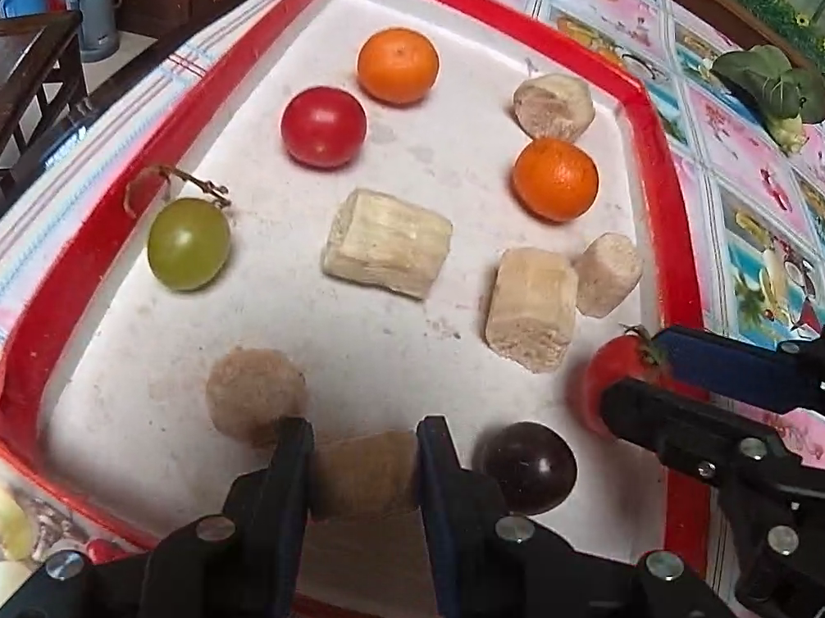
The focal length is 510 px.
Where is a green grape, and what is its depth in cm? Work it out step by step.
Location: (189, 243)
Opposite edges: (188, 197), (188, 290)
Apparent size = 290 − 197 = 93 px
True size ≈ 2.7 cm
Distance from the camera = focal length × true size ÷ apparent size = 510 × 2.7 ÷ 93 = 14.8 cm
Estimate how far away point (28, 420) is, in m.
0.109
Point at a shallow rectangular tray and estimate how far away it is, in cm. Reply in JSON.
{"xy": [97, 390], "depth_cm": 12.9}
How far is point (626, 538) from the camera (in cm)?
14.0
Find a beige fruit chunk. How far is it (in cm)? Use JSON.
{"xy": [531, 312], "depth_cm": 14.8}
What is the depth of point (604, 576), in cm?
6.6
